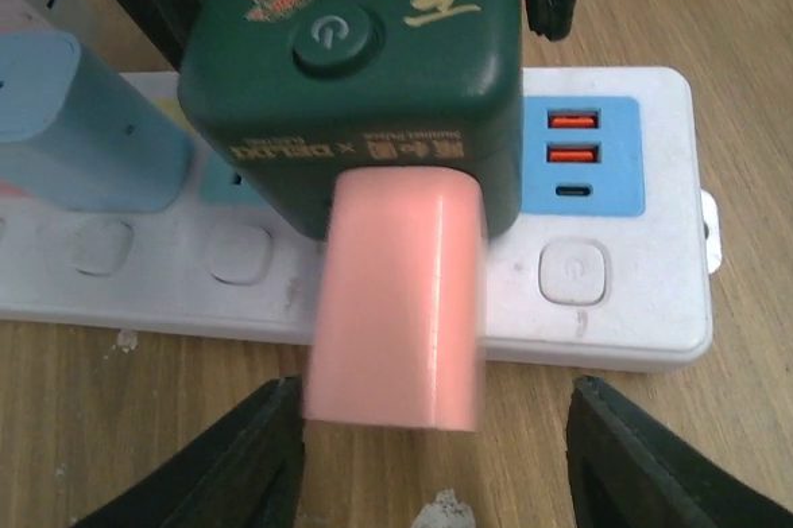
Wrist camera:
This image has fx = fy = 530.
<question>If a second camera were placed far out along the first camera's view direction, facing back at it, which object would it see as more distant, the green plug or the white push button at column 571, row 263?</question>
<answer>the green plug</answer>
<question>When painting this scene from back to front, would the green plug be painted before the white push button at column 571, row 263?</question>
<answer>no</answer>
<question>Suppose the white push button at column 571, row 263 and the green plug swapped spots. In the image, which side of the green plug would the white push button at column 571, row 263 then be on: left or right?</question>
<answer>left</answer>
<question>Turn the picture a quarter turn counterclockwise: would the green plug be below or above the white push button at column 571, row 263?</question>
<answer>below</answer>
